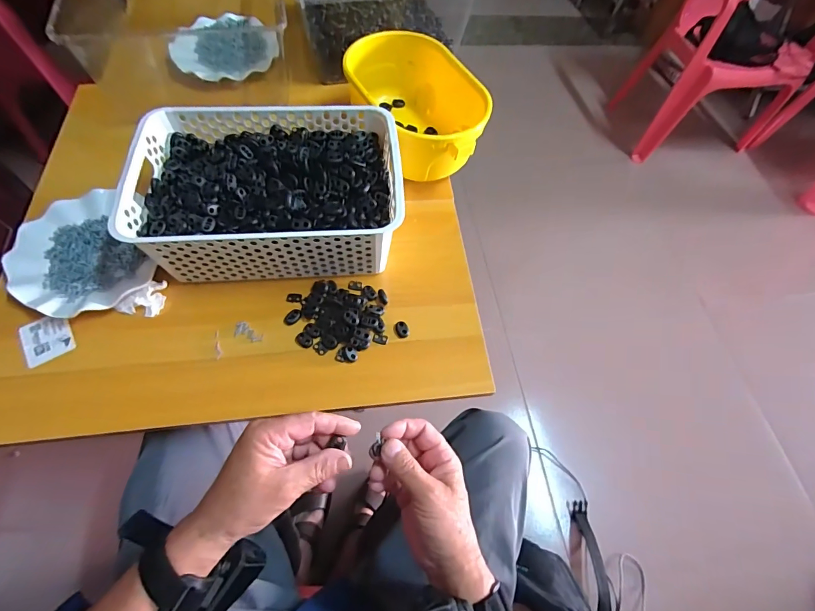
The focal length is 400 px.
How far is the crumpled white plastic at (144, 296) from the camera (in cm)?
49.3
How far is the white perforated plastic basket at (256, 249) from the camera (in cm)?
51.3
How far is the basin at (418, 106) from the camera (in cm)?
61.3
